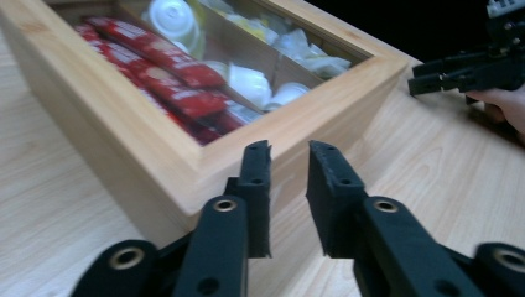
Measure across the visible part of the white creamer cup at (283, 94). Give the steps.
True span ≈ 3.3 cm
Opposite edges: (266, 103), (303, 85)
Apparent span = sqrt((303 - 266)^2 + (103 - 85)^2) = 41 px
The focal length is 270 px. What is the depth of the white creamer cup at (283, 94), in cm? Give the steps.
Distance = focal length * true span / apparent span = 270 * 3.3 / 41 = 21.7 cm
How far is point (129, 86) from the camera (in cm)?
13.4
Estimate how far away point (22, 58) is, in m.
0.18
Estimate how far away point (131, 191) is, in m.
0.13
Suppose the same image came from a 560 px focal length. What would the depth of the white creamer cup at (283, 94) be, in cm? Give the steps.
Distance = focal length * true span / apparent span = 560 * 3.3 / 41 = 45.1 cm
